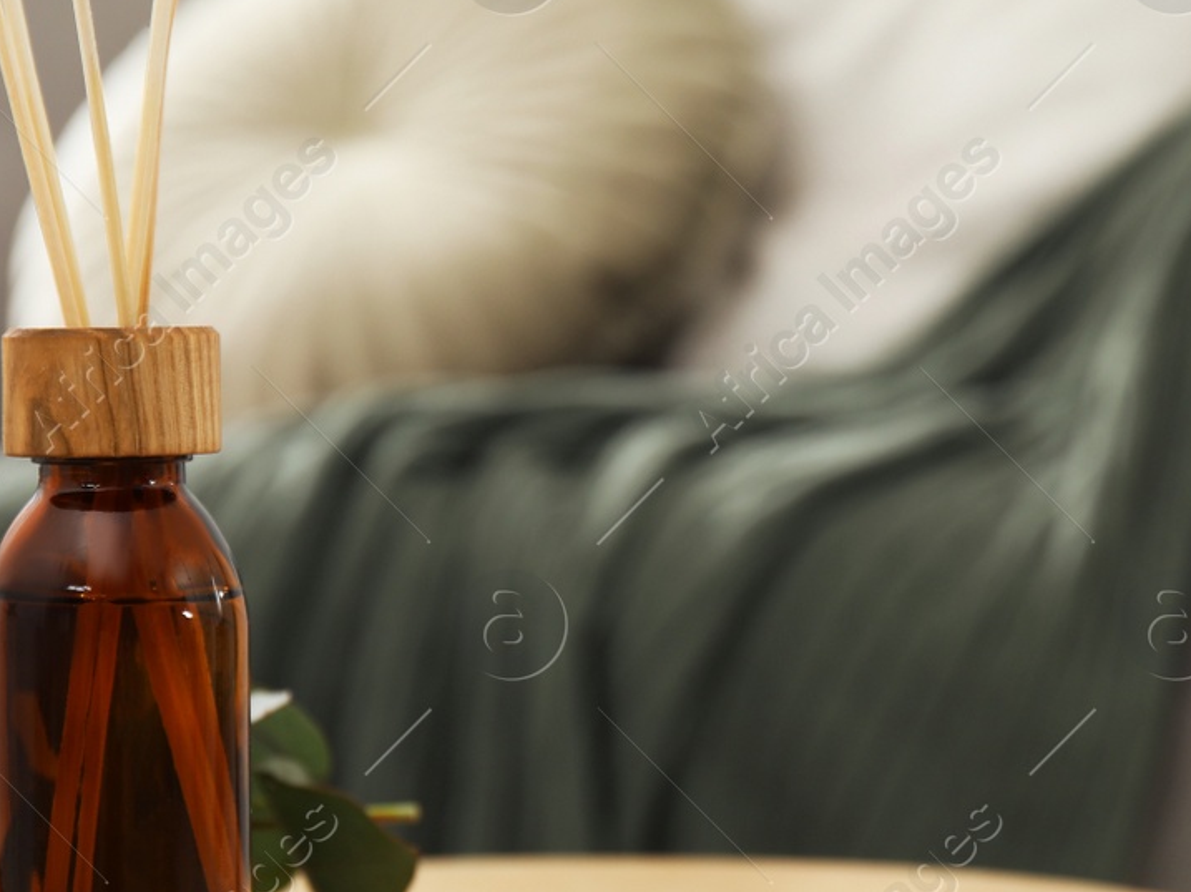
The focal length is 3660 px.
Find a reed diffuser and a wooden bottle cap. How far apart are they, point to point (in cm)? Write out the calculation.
Reed diffuser: at (98, 509), depth ≈ 67.8 cm
Wooden bottle cap: at (112, 394), depth ≈ 67.0 cm
Difference across the image ≈ 2.2 cm
Depth difference = 67.8 - 67.0 = 0.8 cm
Distance = √(difference across the image² + depth difference²) = √(2.2² + 0.8²) = 2.3 cm
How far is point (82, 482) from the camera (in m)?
0.68
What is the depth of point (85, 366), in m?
0.67
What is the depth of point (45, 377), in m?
0.67
